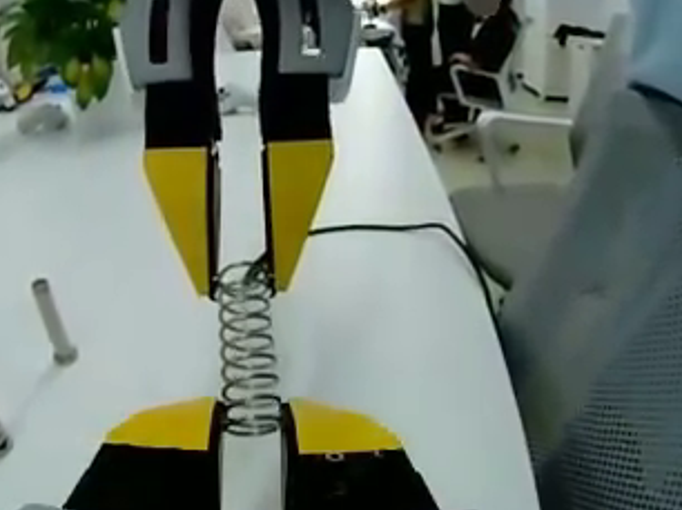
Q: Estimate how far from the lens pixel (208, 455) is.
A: 0.086 m.
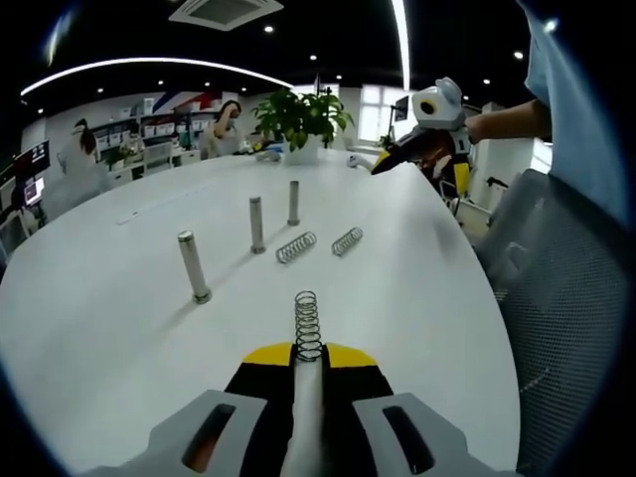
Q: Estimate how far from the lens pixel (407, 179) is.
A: 0.711 m.
